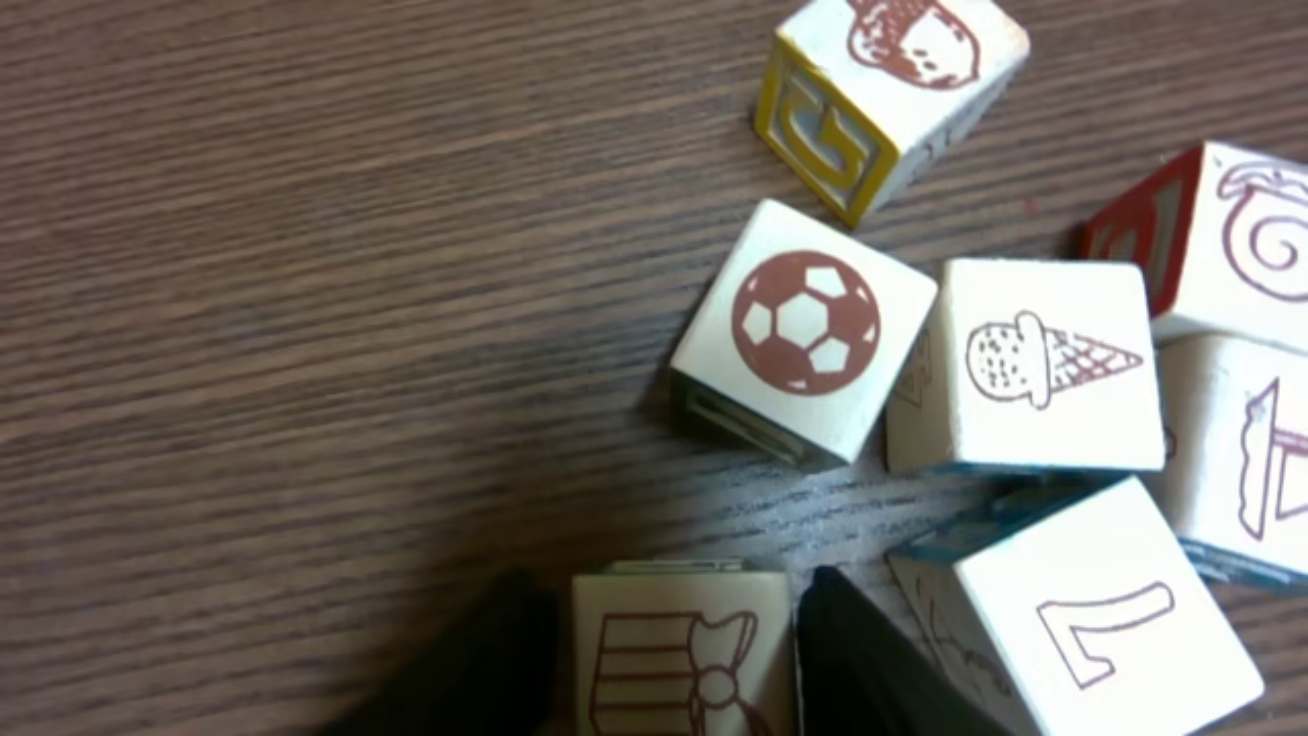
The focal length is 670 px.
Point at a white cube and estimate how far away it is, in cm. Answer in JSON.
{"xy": [802, 334], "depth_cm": 9.5}
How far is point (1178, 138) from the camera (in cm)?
13.4
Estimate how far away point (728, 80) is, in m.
0.14
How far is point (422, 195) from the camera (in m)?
0.14
